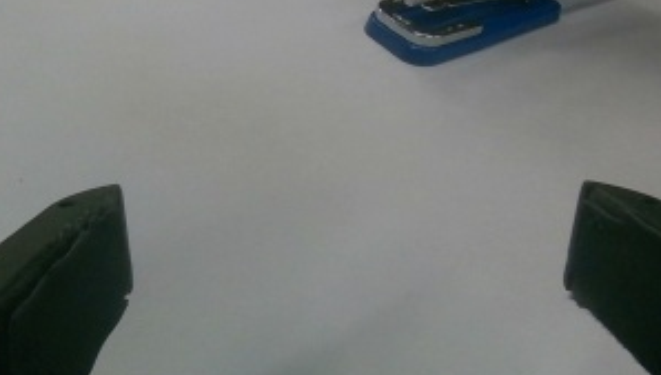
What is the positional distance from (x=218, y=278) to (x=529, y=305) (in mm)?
108

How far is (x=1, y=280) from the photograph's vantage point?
60mm

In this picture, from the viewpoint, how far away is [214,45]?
0.893 ft

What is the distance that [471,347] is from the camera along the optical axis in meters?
0.159

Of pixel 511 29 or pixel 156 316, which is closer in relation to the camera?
pixel 156 316

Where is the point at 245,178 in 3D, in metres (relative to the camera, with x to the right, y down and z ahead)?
(-0.036, -0.004, 0.201)

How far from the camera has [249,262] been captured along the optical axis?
0.173m

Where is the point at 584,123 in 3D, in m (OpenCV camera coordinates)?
(0.129, -0.033, 0.253)

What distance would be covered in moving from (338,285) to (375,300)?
14mm

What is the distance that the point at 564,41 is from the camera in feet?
1.024

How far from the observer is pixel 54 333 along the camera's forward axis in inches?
2.64

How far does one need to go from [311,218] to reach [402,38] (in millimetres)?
138

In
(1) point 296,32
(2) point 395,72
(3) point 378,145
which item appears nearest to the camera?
(3) point 378,145

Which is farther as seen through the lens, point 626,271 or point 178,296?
point 178,296

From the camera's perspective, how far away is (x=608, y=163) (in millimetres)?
232

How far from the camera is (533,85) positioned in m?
0.273

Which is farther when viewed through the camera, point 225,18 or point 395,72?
point 225,18

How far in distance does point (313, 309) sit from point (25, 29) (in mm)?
242

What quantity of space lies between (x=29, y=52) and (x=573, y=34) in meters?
0.331

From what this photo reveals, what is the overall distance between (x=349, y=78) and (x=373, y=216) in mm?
98

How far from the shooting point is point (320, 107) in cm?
24.0

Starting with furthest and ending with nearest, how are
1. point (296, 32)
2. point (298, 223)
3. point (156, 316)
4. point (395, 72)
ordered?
point (296, 32) → point (395, 72) → point (298, 223) → point (156, 316)

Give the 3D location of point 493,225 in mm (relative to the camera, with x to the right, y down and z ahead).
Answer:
(65, 15, 197)
